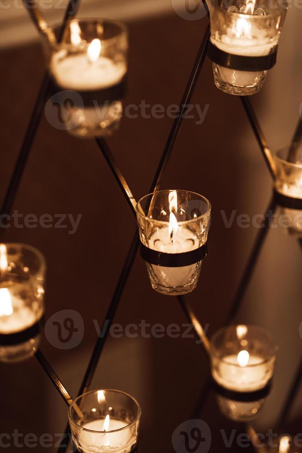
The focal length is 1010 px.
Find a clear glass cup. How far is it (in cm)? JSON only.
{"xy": [89, 76], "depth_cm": 62.8}
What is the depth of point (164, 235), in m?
0.73
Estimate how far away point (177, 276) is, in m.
0.74
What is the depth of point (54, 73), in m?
0.63
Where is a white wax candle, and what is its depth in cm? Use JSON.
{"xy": [85, 71], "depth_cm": 63.0}
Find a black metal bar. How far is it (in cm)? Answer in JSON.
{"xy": [154, 187], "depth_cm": 76.2}
